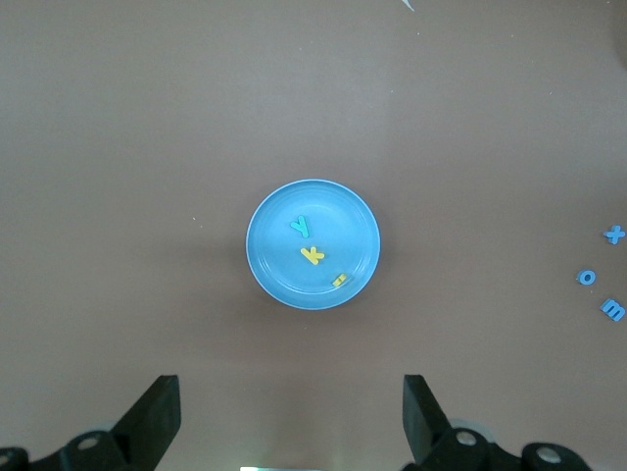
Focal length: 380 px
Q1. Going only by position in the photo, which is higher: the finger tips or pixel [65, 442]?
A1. the finger tips

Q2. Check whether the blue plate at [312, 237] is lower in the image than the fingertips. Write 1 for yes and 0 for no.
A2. 0

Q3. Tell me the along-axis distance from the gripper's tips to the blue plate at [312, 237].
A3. roughly 418mm

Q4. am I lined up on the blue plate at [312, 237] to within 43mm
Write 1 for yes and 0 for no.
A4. 1

